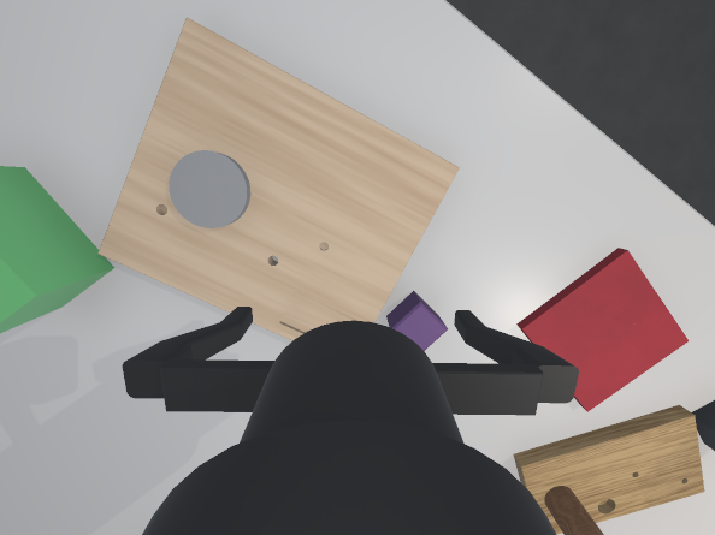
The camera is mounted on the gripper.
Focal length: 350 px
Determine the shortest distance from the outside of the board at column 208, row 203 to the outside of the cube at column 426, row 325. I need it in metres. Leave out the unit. 0.008
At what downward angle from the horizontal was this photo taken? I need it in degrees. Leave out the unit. 76
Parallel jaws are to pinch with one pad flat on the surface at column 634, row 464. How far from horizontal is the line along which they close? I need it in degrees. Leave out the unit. 90
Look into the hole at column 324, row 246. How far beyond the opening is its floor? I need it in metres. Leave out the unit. 0.004
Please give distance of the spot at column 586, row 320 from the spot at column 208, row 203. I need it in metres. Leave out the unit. 0.261
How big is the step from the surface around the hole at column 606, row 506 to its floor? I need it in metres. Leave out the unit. 0.007
